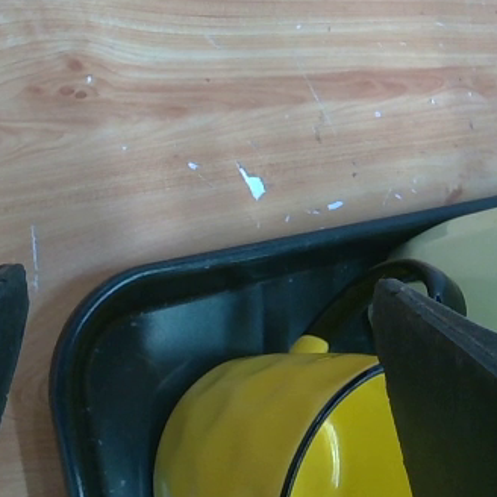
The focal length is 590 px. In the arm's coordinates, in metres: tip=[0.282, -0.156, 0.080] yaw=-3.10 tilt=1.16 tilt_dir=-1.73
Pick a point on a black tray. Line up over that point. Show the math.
Black tray: at (162, 321)
Where the gripper would land: (128, 303)
Gap right in the image ≈ 0.018 m
Gap up in the image ≈ -0.004 m
Image right, in the arm's axes = (cos(yaw), sin(yaw)) = (cos(-3.10), sin(-3.10)) = (-0.999, -0.042)
Image up, in the arm's axes = (-sin(yaw), cos(yaw)) = (0.042, -0.999)
Move = gap right · image right + gap up · image up = 0.018 · (-0.999, -0.042) + (-0.004) · (0.042, -0.999) = (-0.018, 0.003) m
Goal = tip + move = (0.282, -0.156) + (-0.018, 0.003) = (0.264, -0.153) m
Distance to move = √((-0.018)² + 0.003²) = 0.018 m
Lined up to begin with (within 0.02 m)? 0.018 < 0.02, so yes
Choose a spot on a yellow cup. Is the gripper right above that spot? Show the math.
Yellow cup: at (279, 473)
Where the gripper would land: (128, 303)
Gap right in the image ≈ 0.019 m
Gap up in the image ≈ -0.044 m
Image right, in the arm's axes = (cos(yaw), sin(yaw)) = (cos(-3.10), sin(-3.10)) = (-0.999, -0.042)
Image up, in the arm's axes = (-sin(yaw), cos(yaw)) = (0.042, -0.999)
Move = gap right · image right + gap up · image up = 0.019 · (-0.999, -0.042) + (-0.044) · (0.042, -0.999) = (-0.021, 0.043) m
Goal = tip + move = (0.282, -0.156) + (-0.021, 0.043) = (0.261, -0.113) m
Distance to move = √((-0.021)² + 0.043²) = 0.048 m
Lined up (within 0.02 m)? 0.048 ≥ 0.02, so no
